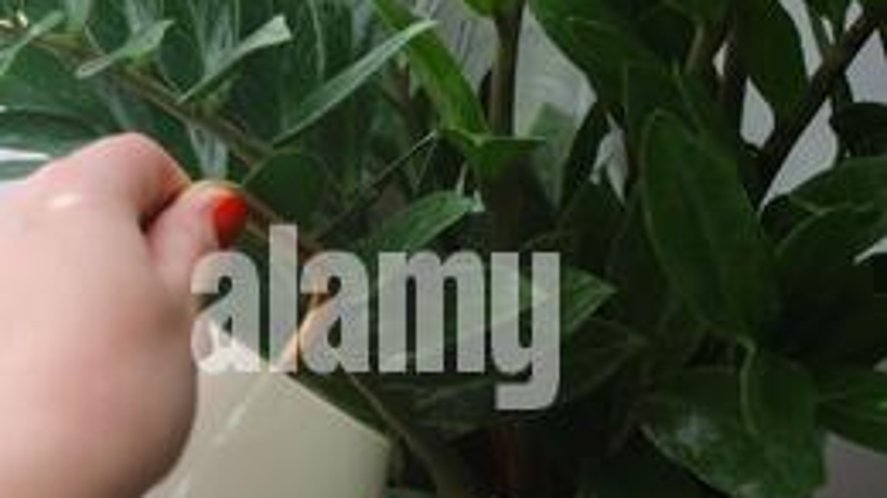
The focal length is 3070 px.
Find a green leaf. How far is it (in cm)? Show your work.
Pixel: (707, 230)
Edges: (656, 114), (755, 335)
Apparent span = √((755 − 656)² + (335 − 114)²) = 242 px
True span ≈ 8.4 cm
Depth = focal length × true span ÷ apparent span = 3070 × 8.4 ÷ 242 = 106.6 cm
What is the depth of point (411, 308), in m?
1.08
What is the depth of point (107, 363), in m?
0.88
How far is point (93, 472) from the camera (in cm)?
87.0
